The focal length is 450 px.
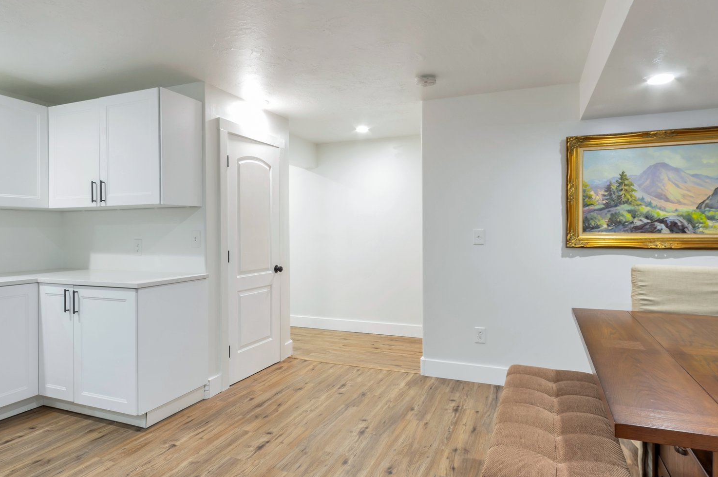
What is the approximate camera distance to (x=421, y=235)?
5.22 metres

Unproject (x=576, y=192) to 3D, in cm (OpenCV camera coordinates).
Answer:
(155, -34, 339)

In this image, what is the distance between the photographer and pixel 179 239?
3.26 m

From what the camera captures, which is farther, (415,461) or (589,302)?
(589,302)

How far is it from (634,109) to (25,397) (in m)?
4.46

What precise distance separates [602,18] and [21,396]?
404 cm

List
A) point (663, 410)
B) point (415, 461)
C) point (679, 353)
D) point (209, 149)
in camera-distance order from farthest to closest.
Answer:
point (209, 149) > point (415, 461) > point (679, 353) > point (663, 410)

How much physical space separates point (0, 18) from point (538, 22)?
272 centimetres

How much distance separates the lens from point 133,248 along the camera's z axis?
3409 mm

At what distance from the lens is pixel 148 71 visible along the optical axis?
2.97 m

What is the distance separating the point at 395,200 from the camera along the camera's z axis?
530 centimetres

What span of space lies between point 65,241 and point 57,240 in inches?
2.3

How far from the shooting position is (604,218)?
3340mm

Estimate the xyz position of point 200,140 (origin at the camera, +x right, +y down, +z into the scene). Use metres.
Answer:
(-1.17, -0.72, 3.21)

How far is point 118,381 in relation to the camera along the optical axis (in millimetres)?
2665

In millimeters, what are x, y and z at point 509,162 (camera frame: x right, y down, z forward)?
(1142, -590, 3559)

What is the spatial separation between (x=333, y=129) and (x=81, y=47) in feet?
8.66

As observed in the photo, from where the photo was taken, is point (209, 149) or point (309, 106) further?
point (309, 106)

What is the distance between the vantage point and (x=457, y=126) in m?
3.70

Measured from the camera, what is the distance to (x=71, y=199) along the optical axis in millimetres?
3135

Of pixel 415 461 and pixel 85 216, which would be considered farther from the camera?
pixel 85 216

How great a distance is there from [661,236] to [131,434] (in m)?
3.66

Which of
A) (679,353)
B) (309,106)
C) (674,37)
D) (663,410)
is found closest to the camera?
(663,410)
